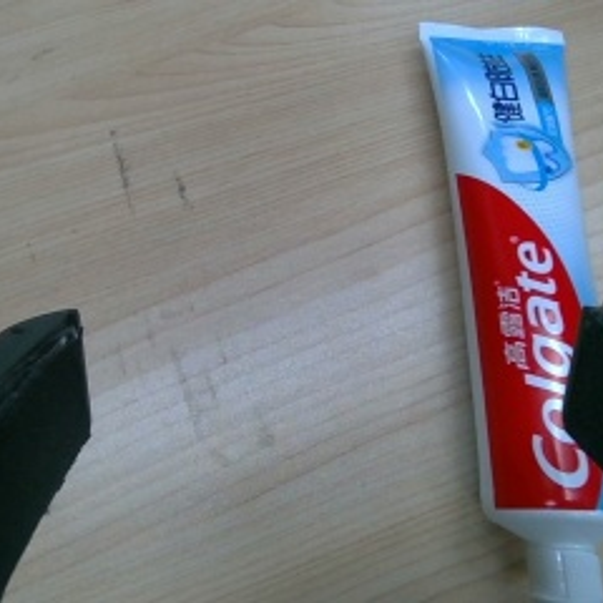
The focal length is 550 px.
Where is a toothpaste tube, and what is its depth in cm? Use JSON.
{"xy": [554, 498], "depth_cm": 14.6}
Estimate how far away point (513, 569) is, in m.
0.163
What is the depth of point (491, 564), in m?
0.164
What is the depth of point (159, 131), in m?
0.225
